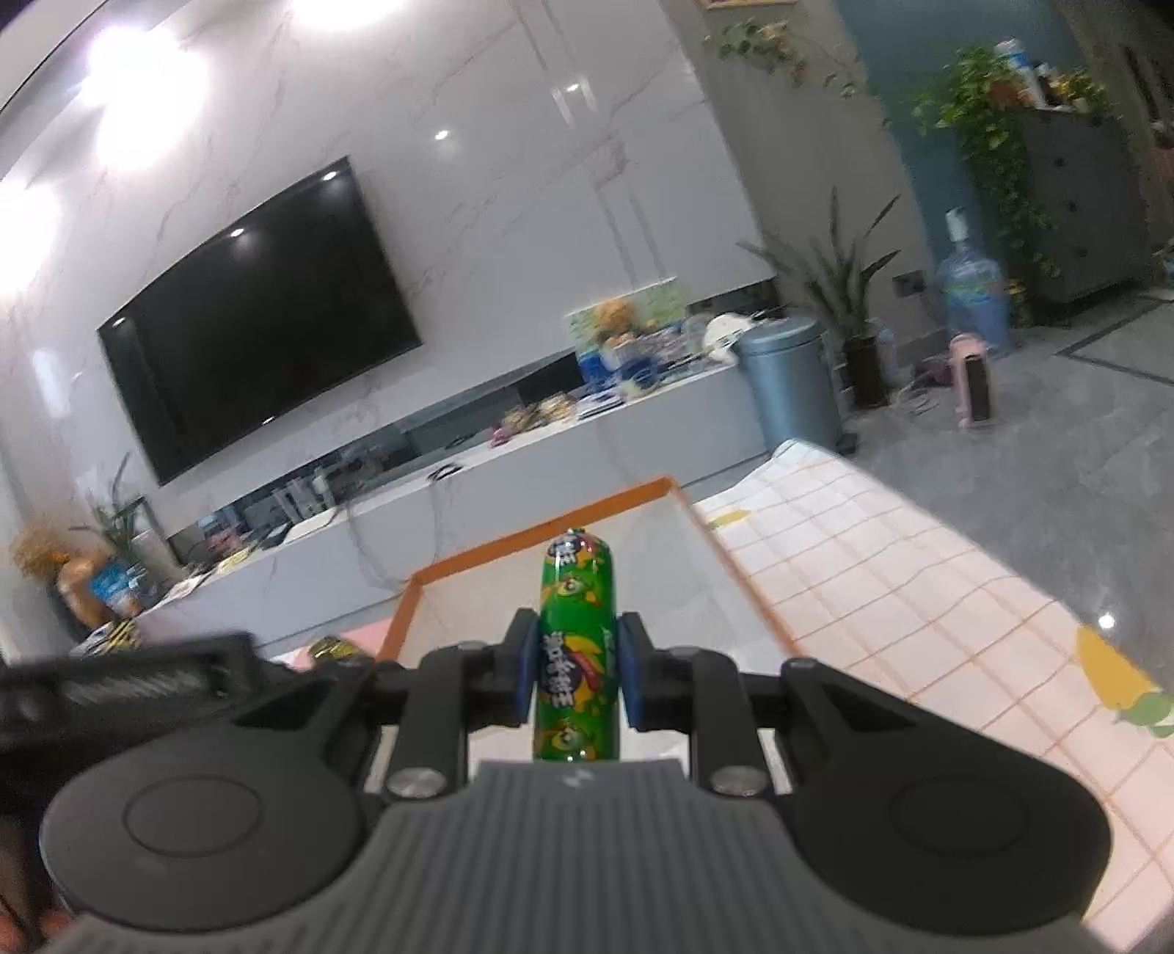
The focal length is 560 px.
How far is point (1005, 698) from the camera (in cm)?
23.2
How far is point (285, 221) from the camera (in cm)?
146.4
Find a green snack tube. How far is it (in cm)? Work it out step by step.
Pixel: (577, 646)
Opposite edges: (540, 645), (615, 645)
Span in pixels = 615 - 540 = 75 px
Real span ~ 1.6 cm
Depth = focal length * real span / span in pixels = 560 * 1.6 / 75 = 11.9 cm
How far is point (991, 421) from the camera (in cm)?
129.1
